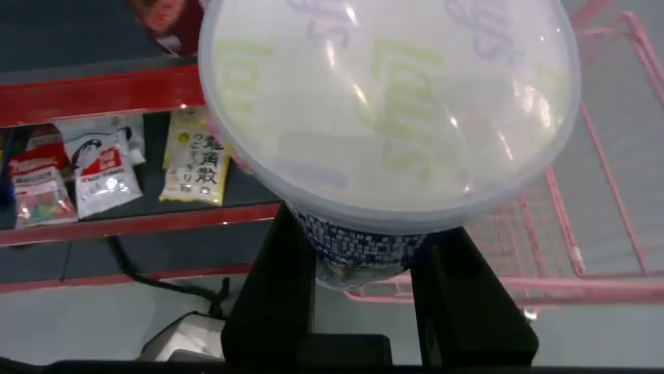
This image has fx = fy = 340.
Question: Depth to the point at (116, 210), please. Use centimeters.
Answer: roughly 72 cm

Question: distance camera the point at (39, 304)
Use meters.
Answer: roughly 1.14 m

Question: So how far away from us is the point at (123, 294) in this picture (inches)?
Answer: roughly 45 in

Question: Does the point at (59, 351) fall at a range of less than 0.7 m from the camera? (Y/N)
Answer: N

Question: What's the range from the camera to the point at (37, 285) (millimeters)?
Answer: roughly 1132 mm

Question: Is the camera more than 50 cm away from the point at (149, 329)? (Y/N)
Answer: Y

